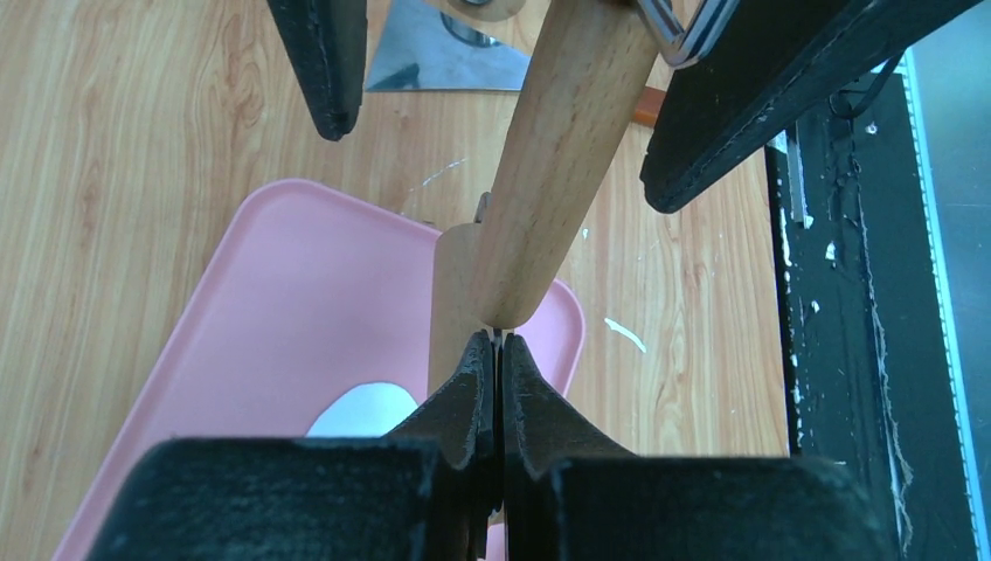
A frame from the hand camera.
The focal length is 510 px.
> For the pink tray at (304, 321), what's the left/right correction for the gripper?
Just about 0.118 m left.
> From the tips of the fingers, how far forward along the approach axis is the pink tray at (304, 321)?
Looks like 0.090 m.
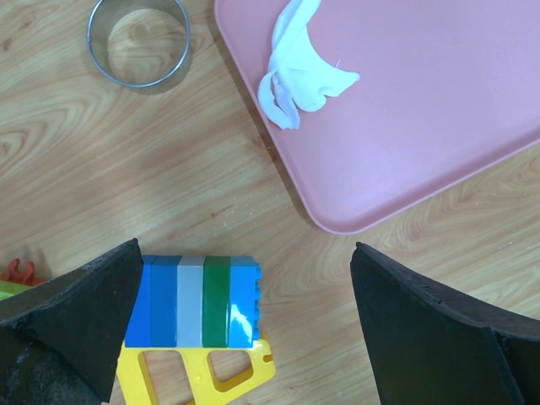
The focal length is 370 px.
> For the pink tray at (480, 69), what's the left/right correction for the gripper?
Just about 0.189 m right.
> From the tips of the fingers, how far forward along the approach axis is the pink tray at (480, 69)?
Looks like 0.192 m.
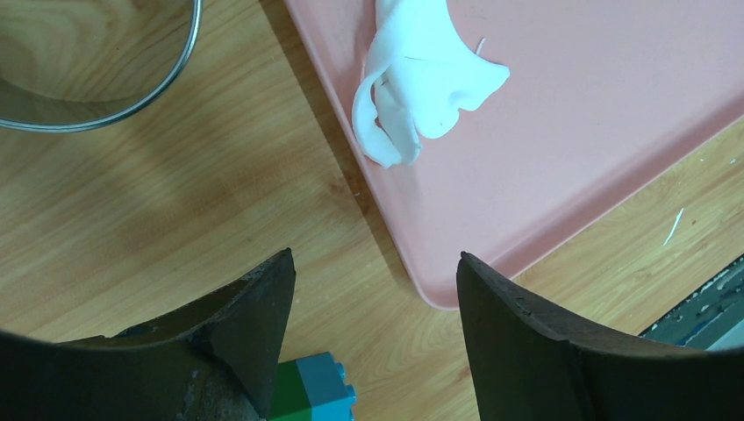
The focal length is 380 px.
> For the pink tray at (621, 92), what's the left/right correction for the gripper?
Just about 0.142 m right.
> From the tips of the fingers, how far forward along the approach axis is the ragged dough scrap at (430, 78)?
Looks like 0.062 m.
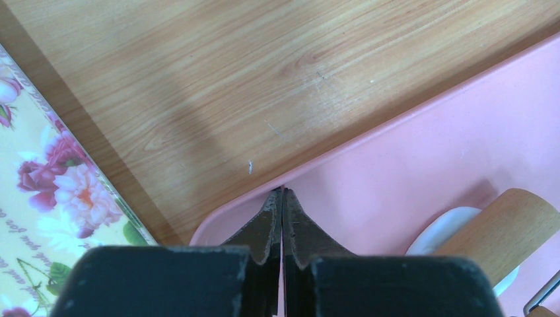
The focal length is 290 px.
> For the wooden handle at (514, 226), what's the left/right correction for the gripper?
Just about 0.127 m right.
